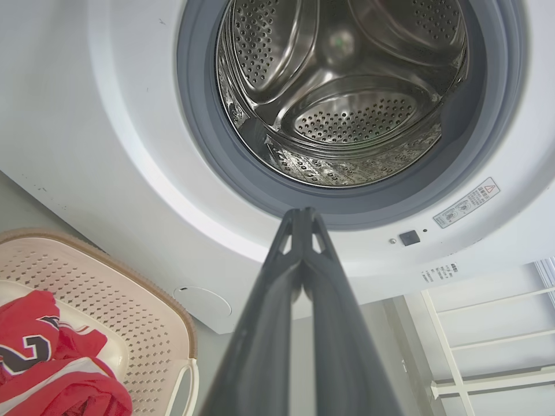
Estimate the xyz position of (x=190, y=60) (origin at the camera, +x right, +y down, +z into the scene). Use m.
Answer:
(-0.090, -0.153, 0.298)

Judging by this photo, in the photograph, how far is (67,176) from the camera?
0.415 meters

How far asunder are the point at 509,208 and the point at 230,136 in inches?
14.50

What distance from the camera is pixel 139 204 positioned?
41.9 cm

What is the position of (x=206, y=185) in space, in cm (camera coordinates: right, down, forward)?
(-9.6, -3.1, 39.7)

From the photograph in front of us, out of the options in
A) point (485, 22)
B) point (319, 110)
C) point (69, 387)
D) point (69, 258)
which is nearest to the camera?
point (485, 22)

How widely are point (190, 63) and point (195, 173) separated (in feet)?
0.452

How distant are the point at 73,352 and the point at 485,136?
554 millimetres

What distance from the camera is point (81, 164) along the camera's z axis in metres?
0.394

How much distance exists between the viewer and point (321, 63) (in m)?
0.676

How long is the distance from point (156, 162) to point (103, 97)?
9.4 cm

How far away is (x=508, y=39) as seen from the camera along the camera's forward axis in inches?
8.65

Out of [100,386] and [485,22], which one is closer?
[485,22]

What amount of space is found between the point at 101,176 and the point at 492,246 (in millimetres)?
521

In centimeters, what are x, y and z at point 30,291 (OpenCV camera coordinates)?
(-34.8, 11.8, 42.6)

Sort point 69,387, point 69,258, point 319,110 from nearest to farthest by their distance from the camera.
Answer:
point 69,387
point 69,258
point 319,110

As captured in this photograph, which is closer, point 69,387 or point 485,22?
point 485,22

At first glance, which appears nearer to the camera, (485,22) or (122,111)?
(485,22)

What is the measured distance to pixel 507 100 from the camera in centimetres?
24.8

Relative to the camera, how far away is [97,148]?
1.215 ft

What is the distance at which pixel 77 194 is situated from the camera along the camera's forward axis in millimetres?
434

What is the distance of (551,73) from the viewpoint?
8.83 inches

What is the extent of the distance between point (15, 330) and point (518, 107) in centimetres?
59.2
